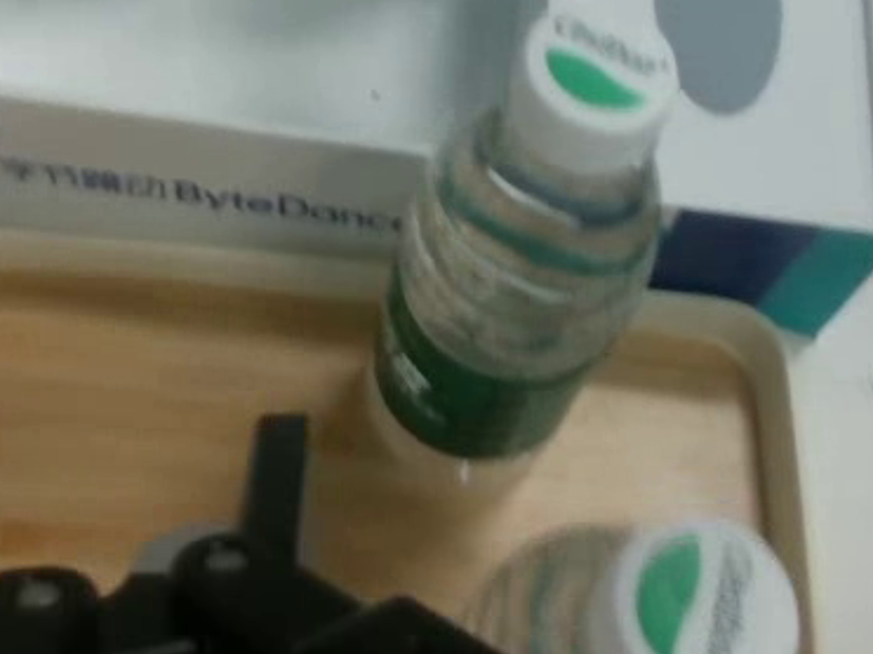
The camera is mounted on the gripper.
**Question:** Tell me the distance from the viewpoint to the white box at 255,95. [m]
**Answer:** Roughly 0.484 m.

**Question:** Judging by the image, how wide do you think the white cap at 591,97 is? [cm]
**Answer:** Roughly 3.1 cm.

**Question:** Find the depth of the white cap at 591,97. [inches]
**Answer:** Roughly 10.8 in.

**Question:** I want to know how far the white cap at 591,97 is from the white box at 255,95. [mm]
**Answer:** Roughly 228 mm.

